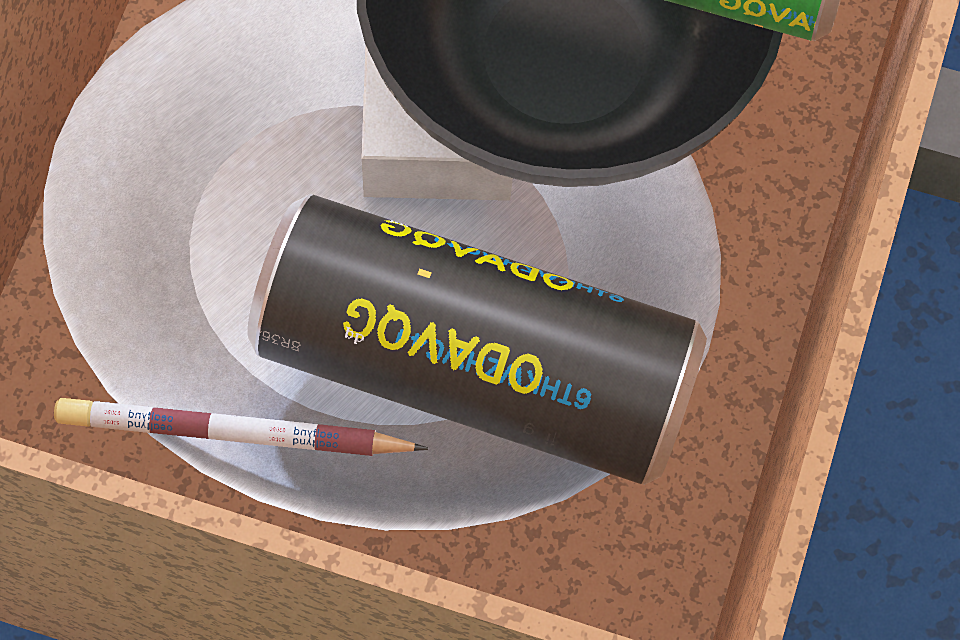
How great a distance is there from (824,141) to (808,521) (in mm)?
310

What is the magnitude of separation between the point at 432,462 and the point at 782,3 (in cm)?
18.0

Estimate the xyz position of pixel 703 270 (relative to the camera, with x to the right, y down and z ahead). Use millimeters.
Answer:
(75, -17, 750)

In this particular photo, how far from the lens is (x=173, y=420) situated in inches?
26.54

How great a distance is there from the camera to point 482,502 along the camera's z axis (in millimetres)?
690

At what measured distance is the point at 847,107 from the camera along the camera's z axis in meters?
0.861

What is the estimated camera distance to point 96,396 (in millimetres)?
812

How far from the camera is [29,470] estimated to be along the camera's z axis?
57.5 centimetres

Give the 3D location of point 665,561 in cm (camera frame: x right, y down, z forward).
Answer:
(6.6, 8.6, 79.3)

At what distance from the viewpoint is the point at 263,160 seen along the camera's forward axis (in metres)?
0.766

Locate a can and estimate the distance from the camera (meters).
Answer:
(475, 338), 0.664 meters

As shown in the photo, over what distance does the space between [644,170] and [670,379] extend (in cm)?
6.5

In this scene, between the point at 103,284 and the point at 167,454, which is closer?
the point at 103,284

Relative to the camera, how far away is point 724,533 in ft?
2.616

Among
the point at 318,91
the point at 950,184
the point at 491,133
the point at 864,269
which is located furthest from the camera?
the point at 950,184

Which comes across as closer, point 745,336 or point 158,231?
point 158,231

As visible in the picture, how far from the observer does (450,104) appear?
2.371 ft

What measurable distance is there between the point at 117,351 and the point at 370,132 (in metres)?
0.111
